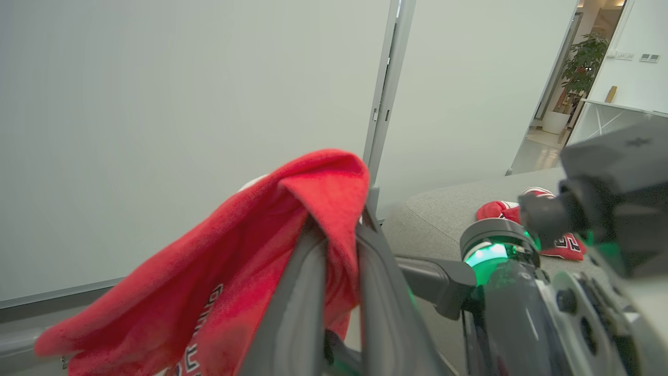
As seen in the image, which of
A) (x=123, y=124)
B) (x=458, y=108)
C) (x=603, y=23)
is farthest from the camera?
(x=603, y=23)

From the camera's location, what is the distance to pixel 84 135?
438 mm

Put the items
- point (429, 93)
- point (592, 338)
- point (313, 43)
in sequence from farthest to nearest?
1. point (429, 93)
2. point (313, 43)
3. point (592, 338)

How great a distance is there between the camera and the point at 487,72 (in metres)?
0.92

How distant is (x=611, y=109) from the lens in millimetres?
2768

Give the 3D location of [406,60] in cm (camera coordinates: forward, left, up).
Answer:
(72.8, -20.8, 34.0)

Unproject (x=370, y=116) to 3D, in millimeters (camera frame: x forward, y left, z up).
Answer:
(750, -106, 184)

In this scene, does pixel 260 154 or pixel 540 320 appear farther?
pixel 260 154

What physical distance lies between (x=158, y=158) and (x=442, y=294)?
577 millimetres

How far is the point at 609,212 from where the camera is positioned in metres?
0.06

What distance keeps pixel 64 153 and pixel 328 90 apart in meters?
0.55

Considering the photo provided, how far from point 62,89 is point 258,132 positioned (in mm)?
342

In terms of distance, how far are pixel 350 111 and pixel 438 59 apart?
0.34 meters

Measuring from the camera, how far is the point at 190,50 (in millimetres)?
467

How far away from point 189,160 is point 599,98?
420.6cm

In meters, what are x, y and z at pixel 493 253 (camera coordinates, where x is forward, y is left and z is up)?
(0.134, -0.085, -0.040)

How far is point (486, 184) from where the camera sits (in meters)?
0.69

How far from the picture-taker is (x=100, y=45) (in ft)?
1.31

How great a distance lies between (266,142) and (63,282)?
533mm

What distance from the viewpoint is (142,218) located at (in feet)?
1.78

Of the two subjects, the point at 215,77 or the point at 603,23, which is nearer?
the point at 215,77

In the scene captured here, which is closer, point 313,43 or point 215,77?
point 215,77

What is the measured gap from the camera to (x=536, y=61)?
1050 mm
